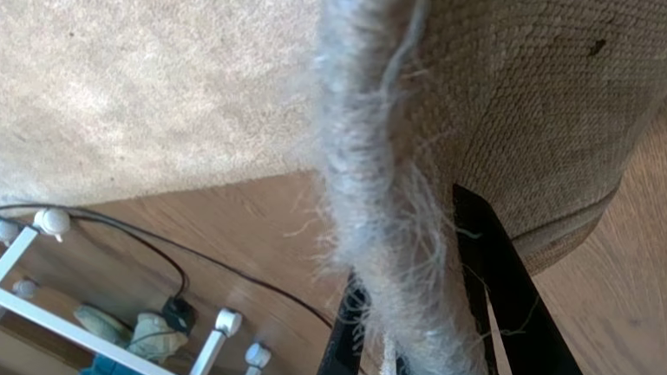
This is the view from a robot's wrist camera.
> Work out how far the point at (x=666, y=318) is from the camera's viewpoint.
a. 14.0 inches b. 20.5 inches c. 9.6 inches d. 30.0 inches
b.
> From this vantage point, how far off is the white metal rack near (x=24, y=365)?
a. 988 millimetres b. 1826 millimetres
b.
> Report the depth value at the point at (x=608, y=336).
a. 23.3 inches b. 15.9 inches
a.
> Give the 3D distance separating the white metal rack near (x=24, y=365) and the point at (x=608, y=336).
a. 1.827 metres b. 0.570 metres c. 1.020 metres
a.
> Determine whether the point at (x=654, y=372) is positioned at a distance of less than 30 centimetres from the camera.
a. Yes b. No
b.
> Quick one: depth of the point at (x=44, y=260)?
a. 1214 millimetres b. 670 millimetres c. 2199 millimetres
a.
